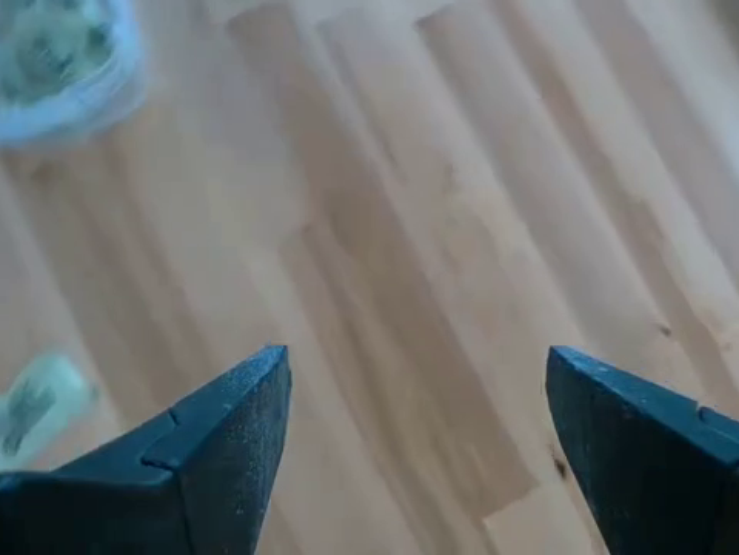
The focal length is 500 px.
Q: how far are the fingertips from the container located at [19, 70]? about 257 mm
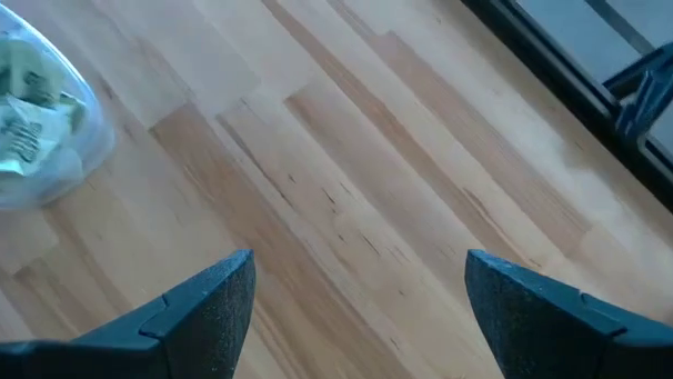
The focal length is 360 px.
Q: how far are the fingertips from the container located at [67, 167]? about 221 mm
